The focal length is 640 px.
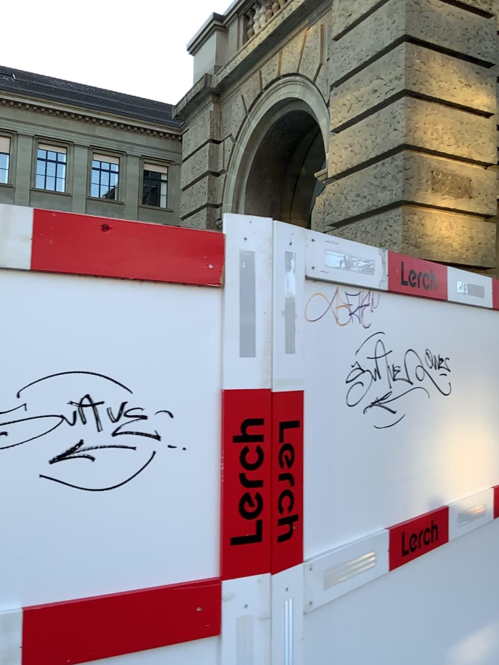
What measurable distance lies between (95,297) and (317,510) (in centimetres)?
97

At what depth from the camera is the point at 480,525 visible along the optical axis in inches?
115

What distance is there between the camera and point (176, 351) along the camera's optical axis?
1.70 m

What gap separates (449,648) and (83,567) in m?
1.80

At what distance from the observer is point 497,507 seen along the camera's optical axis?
3.02 meters

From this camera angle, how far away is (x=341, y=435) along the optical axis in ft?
6.84

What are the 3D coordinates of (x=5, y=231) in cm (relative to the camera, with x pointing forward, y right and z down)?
(148, -57, -23)

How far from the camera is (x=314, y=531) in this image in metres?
2.00

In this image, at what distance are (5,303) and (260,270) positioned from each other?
676 millimetres

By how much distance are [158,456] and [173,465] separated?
0.16 feet

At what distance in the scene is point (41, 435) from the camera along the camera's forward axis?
5.04 feet

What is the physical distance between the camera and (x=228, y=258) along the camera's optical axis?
1.80 meters

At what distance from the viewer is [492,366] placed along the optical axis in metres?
3.02

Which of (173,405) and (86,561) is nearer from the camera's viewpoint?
(86,561)

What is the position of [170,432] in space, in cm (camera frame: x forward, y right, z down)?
(170, -21, 26)

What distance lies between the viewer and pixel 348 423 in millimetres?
2111

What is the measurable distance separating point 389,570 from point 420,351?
0.82m

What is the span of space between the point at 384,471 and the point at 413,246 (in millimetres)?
951

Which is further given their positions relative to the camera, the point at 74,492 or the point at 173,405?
the point at 173,405

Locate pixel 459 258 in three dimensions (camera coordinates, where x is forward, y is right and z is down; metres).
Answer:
(2.74, 0.91, -0.32)
